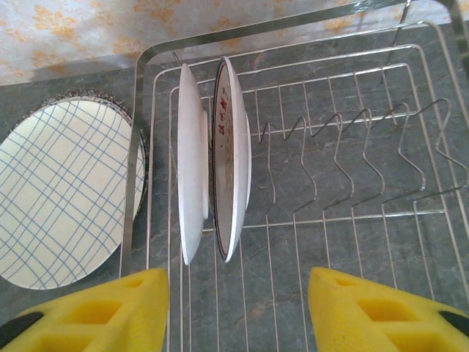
Q: What left/right and up/down correction puts the pale plate at pixel [193, 131] dead ahead of the jaws, in centimeters?
A: 3.1 cm left and 1.1 cm up, roughly.
Q: Sideways move to line up with the dish rack at pixel [359, 119], please. (Unit: centimeters)
A: Maybe 14.8 cm right.
Q: Camera distance of the pale plate at pixel [193, 131], in centimeters?
A: The pale plate at pixel [193, 131] sits about 20.0 cm away.
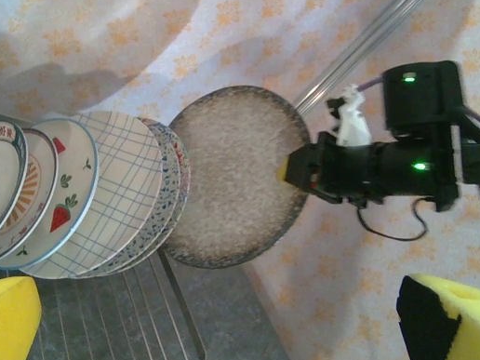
Q: Sideways move to line up with the speckled plate at pixel [164, 211], please. (Unit: centimeters)
A: Maybe 6.7 cm left.
Q: Camera distance of the speckled plate at pixel [164, 211], in centimeters?
A: The speckled plate at pixel [164, 211] sits about 46.7 cm away.
